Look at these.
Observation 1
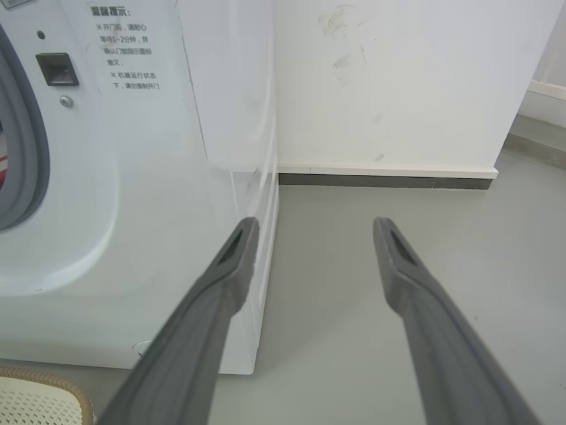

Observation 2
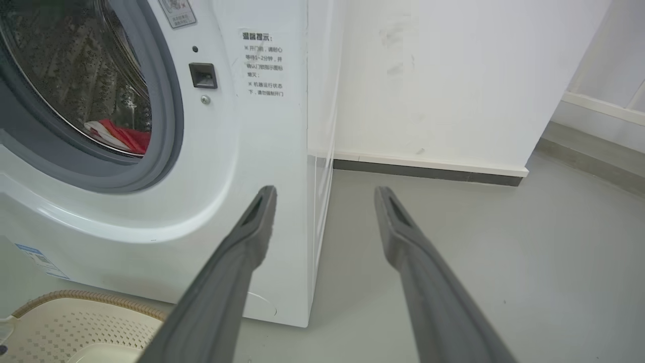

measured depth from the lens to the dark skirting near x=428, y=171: 89.3 centimeters
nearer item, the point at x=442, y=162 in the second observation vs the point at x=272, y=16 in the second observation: the point at x=272, y=16 in the second observation
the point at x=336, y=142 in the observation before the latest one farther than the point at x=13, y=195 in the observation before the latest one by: 55.0 centimeters
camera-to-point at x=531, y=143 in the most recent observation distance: 77.9 centimeters
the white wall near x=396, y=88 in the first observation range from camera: 72.4 centimeters
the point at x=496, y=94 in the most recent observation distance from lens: 71.6 centimeters
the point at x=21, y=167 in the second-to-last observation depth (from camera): 26.4 centimeters
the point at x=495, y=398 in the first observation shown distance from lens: 5.1 centimeters
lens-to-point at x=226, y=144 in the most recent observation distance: 26.5 centimeters
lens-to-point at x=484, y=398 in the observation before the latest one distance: 5.2 centimeters
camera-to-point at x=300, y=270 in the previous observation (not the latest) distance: 68.0 centimeters
